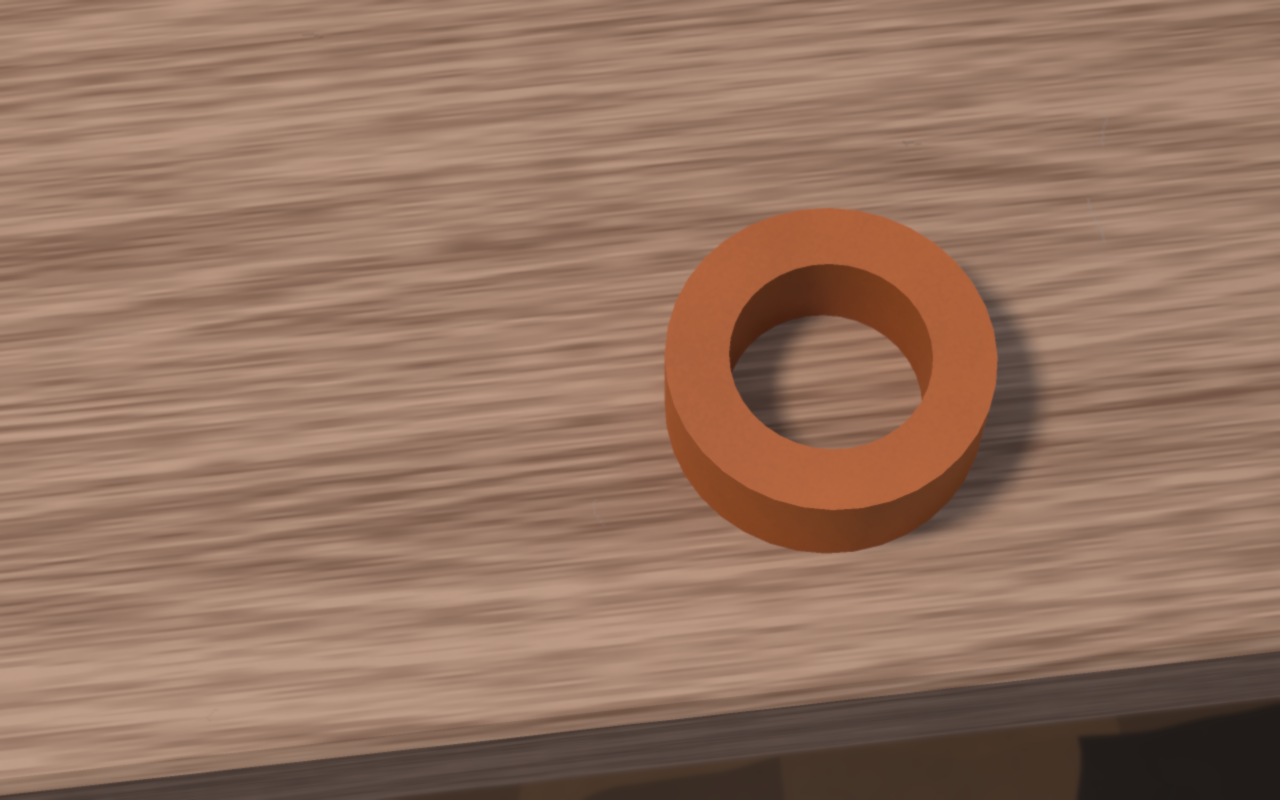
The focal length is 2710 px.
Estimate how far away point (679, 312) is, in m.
0.43
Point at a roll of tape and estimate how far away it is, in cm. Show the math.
Location: (867, 291)
Endpoints: (781, 546), (869, 213)
Apparent size = √((869 - 781)² + (546 - 213)²) = 344 px
Physical size ≈ 5.5 cm
Depth = focal length × physical size / apparent size = 2710 × 5.5 / 344 = 43.3 cm
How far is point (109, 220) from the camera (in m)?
0.46
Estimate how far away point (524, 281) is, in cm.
45.2
